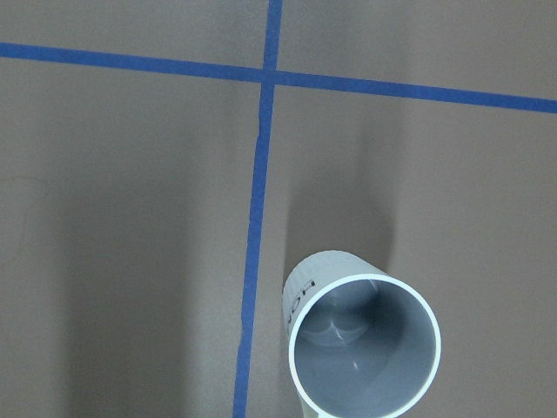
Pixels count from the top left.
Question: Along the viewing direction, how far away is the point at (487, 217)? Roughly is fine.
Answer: 311 mm

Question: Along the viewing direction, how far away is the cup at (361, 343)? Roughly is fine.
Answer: 290 mm

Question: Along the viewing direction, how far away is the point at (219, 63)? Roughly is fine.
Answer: 292 mm

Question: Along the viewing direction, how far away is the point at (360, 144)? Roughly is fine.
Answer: 302 mm

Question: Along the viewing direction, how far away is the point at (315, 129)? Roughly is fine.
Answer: 299 mm

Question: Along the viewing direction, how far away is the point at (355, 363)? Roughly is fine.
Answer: 276 mm

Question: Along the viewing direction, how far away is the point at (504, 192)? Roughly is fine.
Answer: 311 mm

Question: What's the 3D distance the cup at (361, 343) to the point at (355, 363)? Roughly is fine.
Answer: 18 mm

